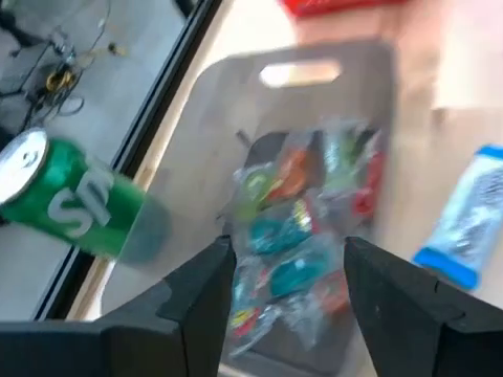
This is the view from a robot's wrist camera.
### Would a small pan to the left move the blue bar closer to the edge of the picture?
Yes.

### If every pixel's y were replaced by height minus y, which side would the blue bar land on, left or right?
Right.

